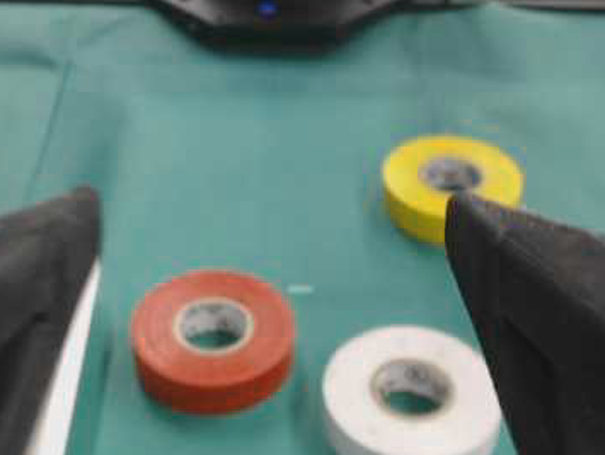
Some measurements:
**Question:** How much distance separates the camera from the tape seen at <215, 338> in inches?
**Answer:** 20.2 inches.

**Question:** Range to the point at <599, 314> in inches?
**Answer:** The depth is 4.4 inches.

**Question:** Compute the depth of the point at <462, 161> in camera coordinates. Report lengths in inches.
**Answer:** 23.8 inches, roughly.

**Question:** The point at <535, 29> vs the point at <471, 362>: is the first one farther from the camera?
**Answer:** Yes.

